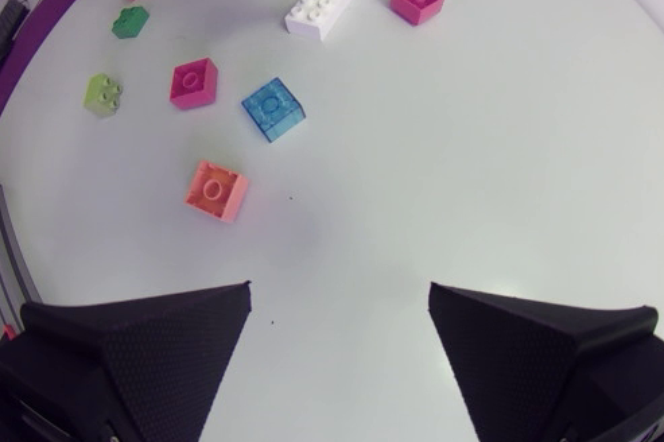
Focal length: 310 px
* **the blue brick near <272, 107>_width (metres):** 0.029
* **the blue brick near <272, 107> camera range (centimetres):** 19.0
